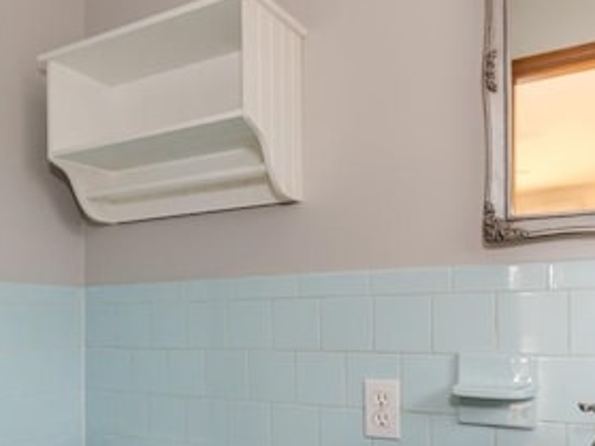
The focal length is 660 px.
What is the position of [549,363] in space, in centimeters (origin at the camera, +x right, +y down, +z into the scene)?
(44, 25, 121)

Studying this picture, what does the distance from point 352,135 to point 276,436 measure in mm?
675

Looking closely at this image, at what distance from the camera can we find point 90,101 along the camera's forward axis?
5.52 feet

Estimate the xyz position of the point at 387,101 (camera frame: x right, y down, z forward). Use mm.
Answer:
(176, -242, 1419)

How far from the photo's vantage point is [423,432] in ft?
4.24

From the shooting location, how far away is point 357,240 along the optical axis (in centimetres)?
142

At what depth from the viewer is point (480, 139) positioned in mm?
1317

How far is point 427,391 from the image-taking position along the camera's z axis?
1303 mm

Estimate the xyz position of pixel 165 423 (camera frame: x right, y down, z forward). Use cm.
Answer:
(-33, 50, 159)

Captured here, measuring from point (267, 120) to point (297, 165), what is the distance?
13 centimetres

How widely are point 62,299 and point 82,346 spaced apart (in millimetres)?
145

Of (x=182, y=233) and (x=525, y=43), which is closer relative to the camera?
(x=525, y=43)

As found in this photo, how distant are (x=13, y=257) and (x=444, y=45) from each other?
1087 mm

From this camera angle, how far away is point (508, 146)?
4.19 feet

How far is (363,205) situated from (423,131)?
186 millimetres

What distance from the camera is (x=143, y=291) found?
1668 mm

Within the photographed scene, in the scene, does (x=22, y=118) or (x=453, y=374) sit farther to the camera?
(x=22, y=118)

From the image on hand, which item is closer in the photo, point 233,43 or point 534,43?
point 534,43

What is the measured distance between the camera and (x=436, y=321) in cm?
131

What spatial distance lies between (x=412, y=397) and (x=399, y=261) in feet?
0.90

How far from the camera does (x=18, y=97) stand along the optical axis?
5.44ft
